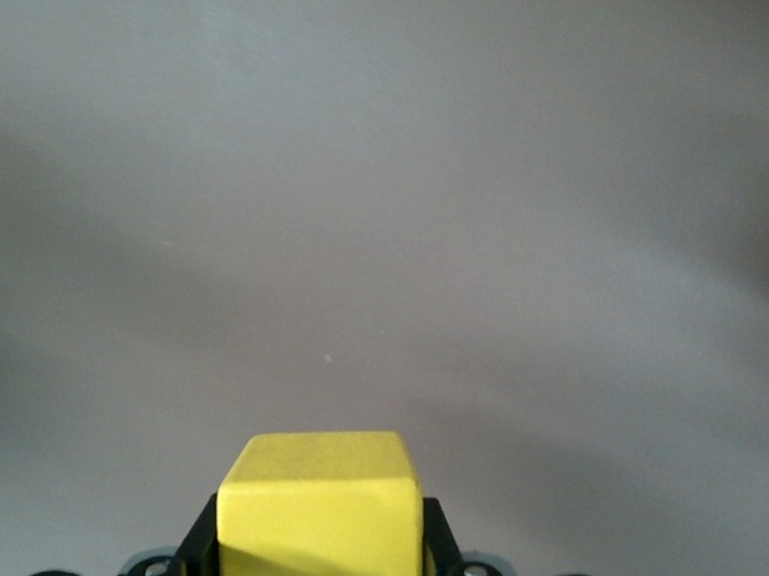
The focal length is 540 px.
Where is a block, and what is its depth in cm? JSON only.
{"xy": [320, 511], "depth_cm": 13.1}
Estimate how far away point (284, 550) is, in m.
0.131
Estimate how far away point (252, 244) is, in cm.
39.5
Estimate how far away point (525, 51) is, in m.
0.341
